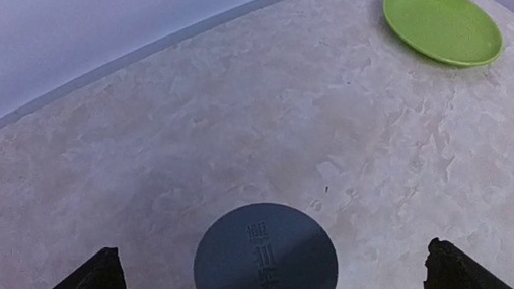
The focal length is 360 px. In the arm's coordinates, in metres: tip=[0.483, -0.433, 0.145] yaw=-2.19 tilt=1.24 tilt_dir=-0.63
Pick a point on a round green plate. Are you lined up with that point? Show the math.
Round green plate: at (442, 24)
Going straight down, the gripper lands at: (272, 287)
Gap right in the picture ≈ 0.208 m
Gap up in the picture ≈ 0.296 m
Picture right, in the arm's axes = (cos(yaw), sin(yaw)) = (cos(-2.19), sin(-2.19)) = (-0.580, -0.814)
Picture up, in the arm's axes = (-sin(yaw), cos(yaw)) = (0.814, -0.580)
Move = gap right * picture right + gap up * picture up = 0.208 * (-0.580, -0.814) + 0.296 * (0.814, -0.580) = (0.120, -0.341) m
Target = tip + move = (0.483, -0.433) + (0.120, -0.341) = (0.603, -0.774) m
Distance to move = sqrt(0.120^2 + (-0.341)^2) = 0.361 m
Lined up (within 0.02 m)? 0.361 >= 0.02, so no
